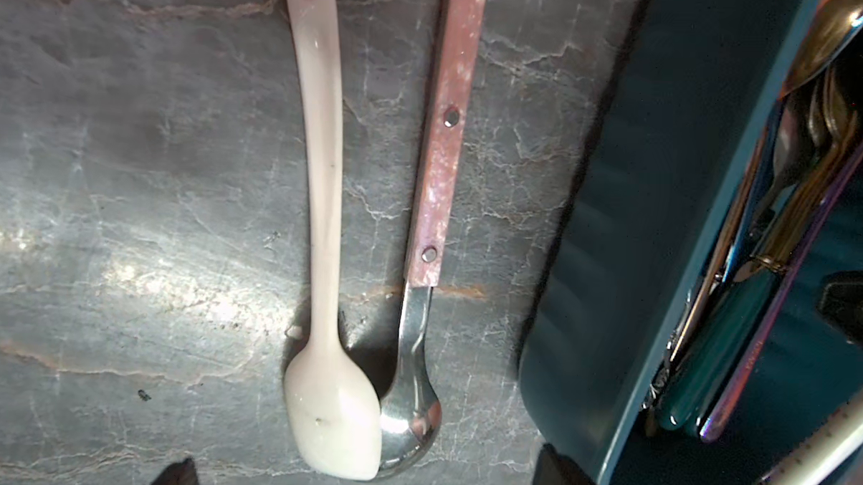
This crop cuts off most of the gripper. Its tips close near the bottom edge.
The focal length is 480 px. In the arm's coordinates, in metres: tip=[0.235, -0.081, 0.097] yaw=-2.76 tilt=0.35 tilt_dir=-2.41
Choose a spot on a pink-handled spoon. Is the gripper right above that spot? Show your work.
Pink-handled spoon: at (450, 119)
Where the gripper would land: (291, 276)
Gap right in the picture ≈ 0.054 m
Gap up in the picture ≈ 0.052 m
Picture right, in the arm's axes = (cos(yaw), sin(yaw)) = (cos(-2.76), sin(-2.76)) = (-0.928, -0.372)
Picture up, in the arm's axes = (-sin(yaw), cos(yaw)) = (0.372, -0.928)
Move = gap right × picture right + gap up × picture up = 0.054 × (-0.928, -0.372) + 0.052 × (0.372, -0.928) = (-0.031, -0.068) m
Goal = tip + move = (0.235, -0.081) + (-0.031, -0.068) = (0.204, -0.149) m
Length of the move = √((-0.031)² + (-0.068)²) = 0.075 m
Lined up (within 0.02 m)? 0.075 ≥ 0.02, so no
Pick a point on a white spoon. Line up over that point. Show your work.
White spoon: at (322, 171)
Where the gripper would land: (291, 276)
Gap right in the picture ≈ 0.011 m
Gap up in the picture ≈ 0.038 m
Picture right, in the arm's axes = (cos(yaw), sin(yaw)) = (cos(-2.76), sin(-2.76)) = (-0.928, -0.372)
Picture up, in the arm's axes = (-sin(yaw), cos(yaw)) = (0.372, -0.928)
Move = gap right × picture right + gap up × picture up = 0.011 × (-0.928, -0.372) + 0.038 × (0.372, -0.928) = (0.004, -0.039) m
Goal = tip + move = (0.235, -0.081) + (0.004, -0.039) = (0.239, -0.120) m
Length of the move = √(0.004² + (-0.039)²) = 0.039 m
Already lined up (within 0.02 m)? 0.039 ≥ 0.02, so no
